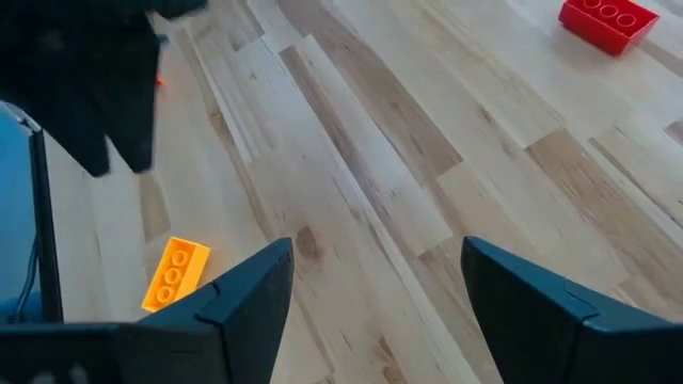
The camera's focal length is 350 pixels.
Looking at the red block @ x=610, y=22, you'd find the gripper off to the left in this shot.
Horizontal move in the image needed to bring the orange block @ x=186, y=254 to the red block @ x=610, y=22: right.
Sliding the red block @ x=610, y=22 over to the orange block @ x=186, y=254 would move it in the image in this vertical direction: down.
